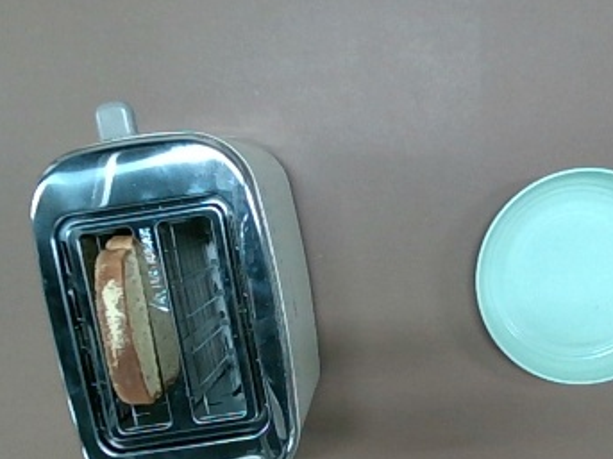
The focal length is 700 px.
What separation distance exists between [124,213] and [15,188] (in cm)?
24.8

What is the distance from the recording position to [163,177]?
0.46 meters

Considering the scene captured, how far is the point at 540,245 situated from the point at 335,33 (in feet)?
0.87

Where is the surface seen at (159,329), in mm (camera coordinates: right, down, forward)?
(-95, 66, 469)

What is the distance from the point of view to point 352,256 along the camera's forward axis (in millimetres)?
638

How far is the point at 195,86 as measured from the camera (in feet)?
2.10

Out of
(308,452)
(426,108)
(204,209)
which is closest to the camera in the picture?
(204,209)

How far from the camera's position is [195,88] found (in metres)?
0.64

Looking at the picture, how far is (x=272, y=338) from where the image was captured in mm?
469

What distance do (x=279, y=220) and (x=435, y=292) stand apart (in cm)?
17.7

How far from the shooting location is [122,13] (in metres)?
0.64

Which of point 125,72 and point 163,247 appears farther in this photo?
point 125,72

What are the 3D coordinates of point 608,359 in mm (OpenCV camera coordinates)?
(281, 121, 608)

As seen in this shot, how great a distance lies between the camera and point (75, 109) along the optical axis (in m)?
0.66

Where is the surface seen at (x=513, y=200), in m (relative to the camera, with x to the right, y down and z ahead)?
(0.183, -0.025, 0.597)

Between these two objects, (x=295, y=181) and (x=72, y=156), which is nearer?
(x=72, y=156)

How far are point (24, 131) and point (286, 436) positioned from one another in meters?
0.38

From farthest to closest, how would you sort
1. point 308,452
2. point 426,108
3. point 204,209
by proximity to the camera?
1. point 308,452
2. point 426,108
3. point 204,209

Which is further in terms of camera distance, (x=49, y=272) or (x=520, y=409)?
(x=520, y=409)

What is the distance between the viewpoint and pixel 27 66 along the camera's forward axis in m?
0.66

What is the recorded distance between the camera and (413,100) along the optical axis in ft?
2.04

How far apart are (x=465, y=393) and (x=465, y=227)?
15.9 centimetres

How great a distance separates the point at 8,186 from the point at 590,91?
1.745 feet
